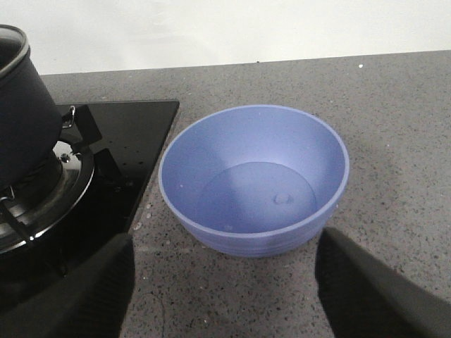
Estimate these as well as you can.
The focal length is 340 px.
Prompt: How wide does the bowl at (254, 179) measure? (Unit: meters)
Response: 0.138

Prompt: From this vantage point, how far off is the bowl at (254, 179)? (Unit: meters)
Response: 0.339

